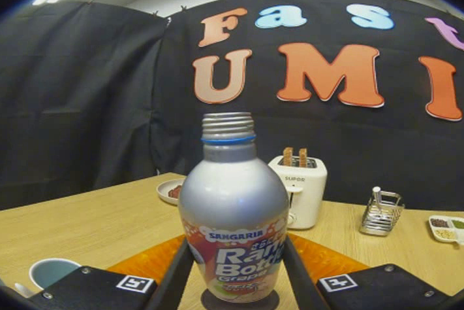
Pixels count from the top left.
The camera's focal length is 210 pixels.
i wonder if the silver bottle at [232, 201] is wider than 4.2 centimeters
Yes
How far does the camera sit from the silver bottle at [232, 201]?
~10.0 centimeters
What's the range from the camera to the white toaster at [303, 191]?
~43.6 centimeters
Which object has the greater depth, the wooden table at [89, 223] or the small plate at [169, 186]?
The small plate
